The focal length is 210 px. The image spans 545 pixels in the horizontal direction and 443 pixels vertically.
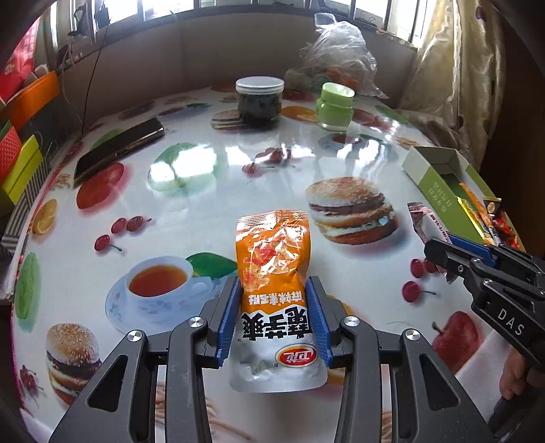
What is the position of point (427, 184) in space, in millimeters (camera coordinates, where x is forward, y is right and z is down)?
(198, 190, -54)

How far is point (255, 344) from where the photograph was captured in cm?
9.7

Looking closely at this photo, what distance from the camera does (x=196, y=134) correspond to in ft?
0.848

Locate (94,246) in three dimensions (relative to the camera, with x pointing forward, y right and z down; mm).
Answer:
(152, -174, 18)

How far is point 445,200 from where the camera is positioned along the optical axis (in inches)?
6.88

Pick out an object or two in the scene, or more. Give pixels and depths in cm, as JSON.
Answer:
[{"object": "orange snack pouch", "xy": [273, 273], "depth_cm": 12.0}, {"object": "fruit-print counter", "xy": [211, 211], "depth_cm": 18.1}]

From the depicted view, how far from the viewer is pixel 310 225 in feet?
0.578

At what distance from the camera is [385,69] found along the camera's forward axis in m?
0.465

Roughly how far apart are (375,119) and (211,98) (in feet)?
1.065

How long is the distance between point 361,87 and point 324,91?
8.72 inches

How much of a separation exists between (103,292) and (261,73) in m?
0.553

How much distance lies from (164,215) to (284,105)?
0.286m

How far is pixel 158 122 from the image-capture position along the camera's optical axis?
26.8cm

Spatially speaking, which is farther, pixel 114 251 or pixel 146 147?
pixel 146 147

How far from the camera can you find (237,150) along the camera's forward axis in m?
0.235

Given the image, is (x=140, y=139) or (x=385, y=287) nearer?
(x=385, y=287)

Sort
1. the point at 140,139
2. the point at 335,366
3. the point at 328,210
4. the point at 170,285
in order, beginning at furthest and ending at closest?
the point at 140,139
the point at 328,210
the point at 170,285
the point at 335,366

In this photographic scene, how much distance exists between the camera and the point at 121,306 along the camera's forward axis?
125 millimetres
